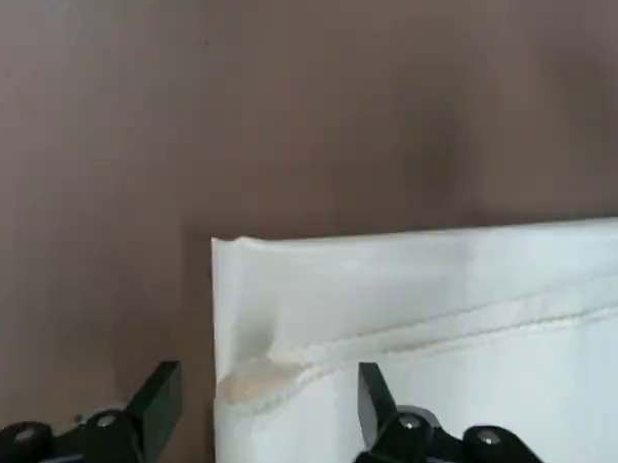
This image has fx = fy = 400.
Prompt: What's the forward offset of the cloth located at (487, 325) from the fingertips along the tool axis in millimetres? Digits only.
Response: 62

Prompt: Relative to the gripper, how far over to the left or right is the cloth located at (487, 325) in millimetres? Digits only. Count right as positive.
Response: 114

